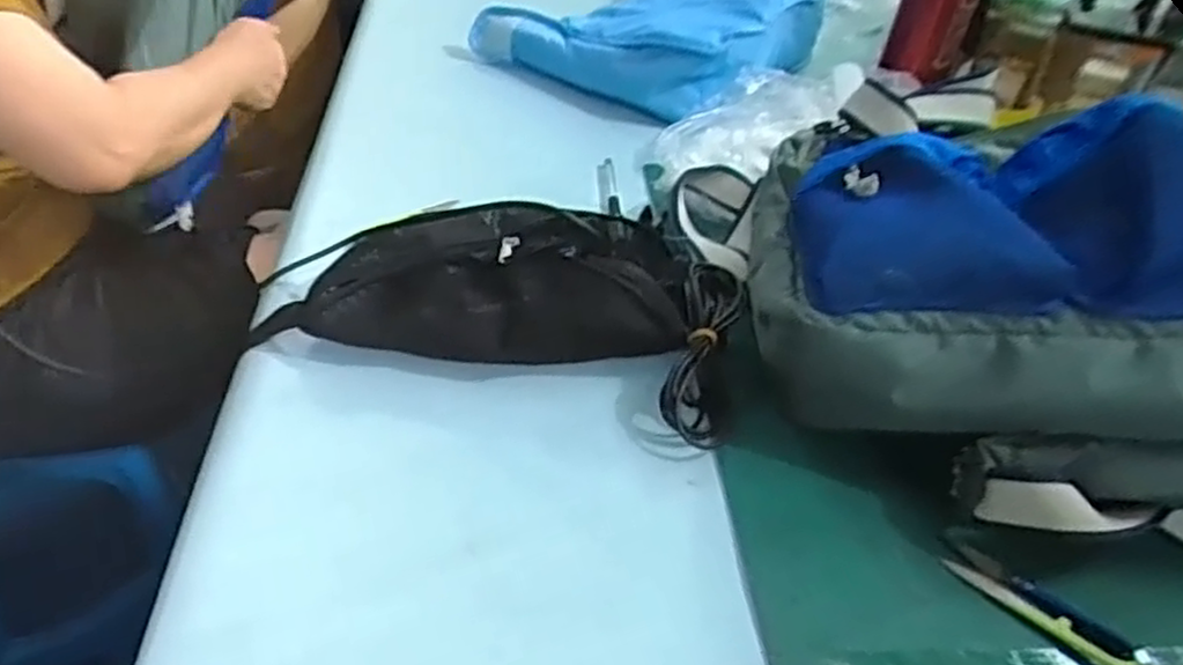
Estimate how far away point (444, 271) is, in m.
0.592
